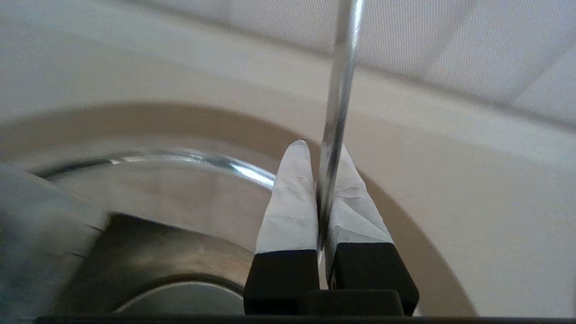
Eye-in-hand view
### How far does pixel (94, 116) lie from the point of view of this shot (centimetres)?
19.6

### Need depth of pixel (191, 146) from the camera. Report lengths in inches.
7.6

